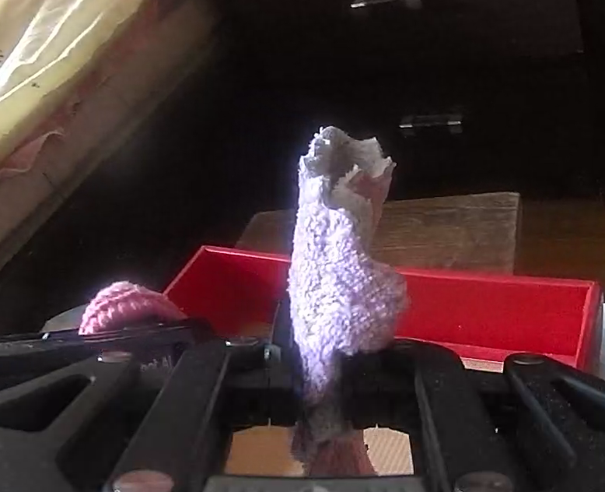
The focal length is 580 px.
Now determine: point (x=277, y=409) or point (x=495, y=310), which is farther from the camera?
(a) point (x=277, y=409)
(b) point (x=495, y=310)
Answer:
b
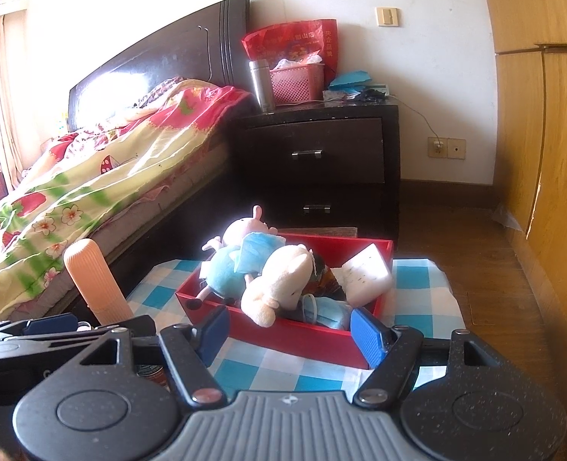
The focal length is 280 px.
Now determine: point (x=202, y=236) or point (x=162, y=258), which is farther from the camera?
(a) point (x=162, y=258)
(b) point (x=202, y=236)
Answer:
b
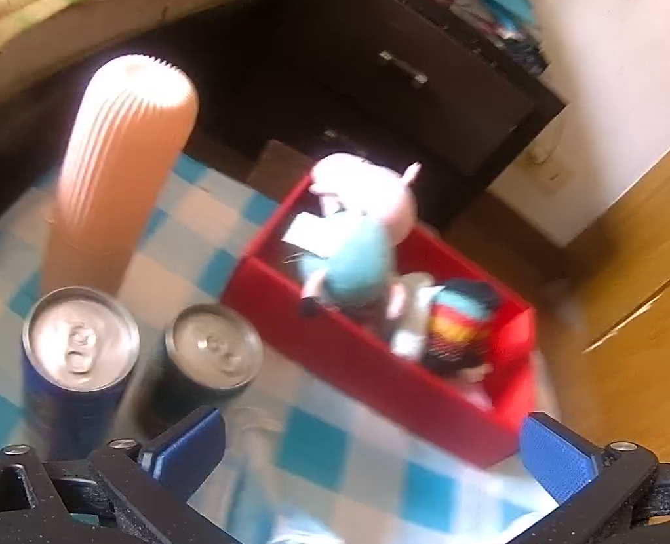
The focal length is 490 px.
Now determine: point (x=187, y=4) or point (x=139, y=478), which is farther from the camera?
(a) point (x=139, y=478)
(b) point (x=187, y=4)
Answer:
b
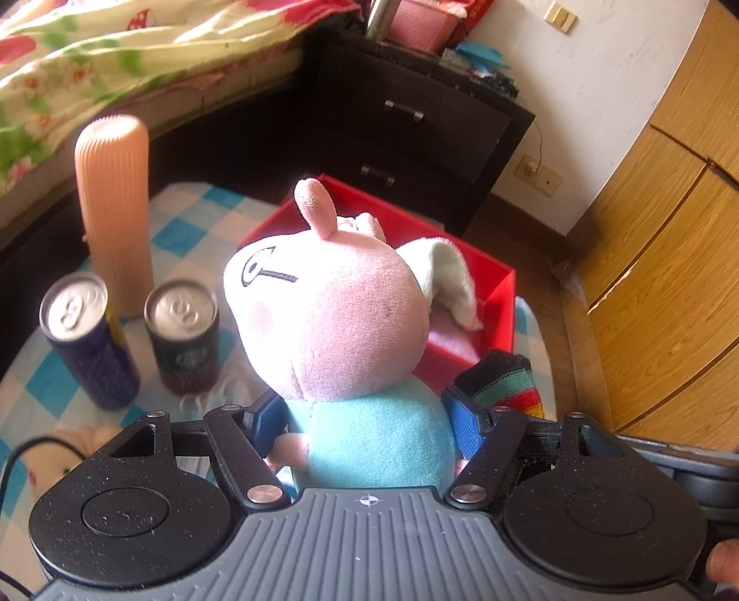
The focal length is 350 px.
Now determine: point (x=218, y=70) or point (x=477, y=577), which is farther from the camera?
(a) point (x=477, y=577)
(b) point (x=218, y=70)
Answer:
b
